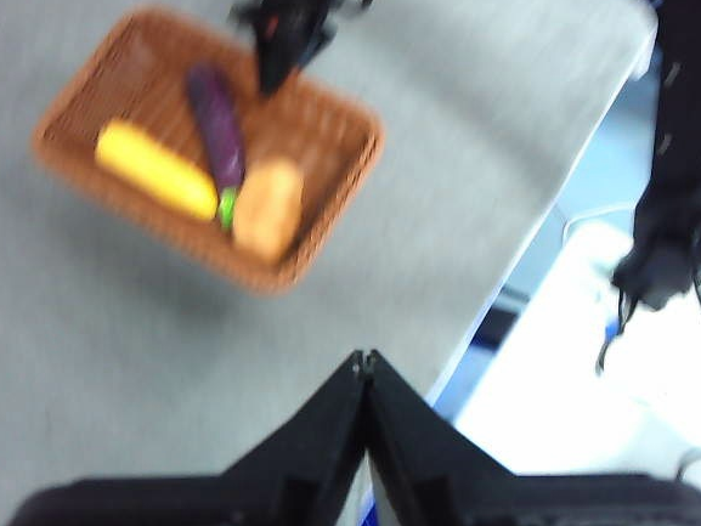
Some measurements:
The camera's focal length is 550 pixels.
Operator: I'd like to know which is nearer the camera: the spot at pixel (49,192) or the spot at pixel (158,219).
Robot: The spot at pixel (49,192) and the spot at pixel (158,219) differ in depth, and the closer of them is the spot at pixel (158,219).
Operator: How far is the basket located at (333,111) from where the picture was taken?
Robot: The basket located at (333,111) is at a depth of 54.5 cm.
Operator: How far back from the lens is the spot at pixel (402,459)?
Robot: The spot at pixel (402,459) is at a depth of 8.2 cm.
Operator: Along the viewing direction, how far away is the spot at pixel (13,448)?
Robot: The camera is separated from the spot at pixel (13,448) by 46.1 cm.
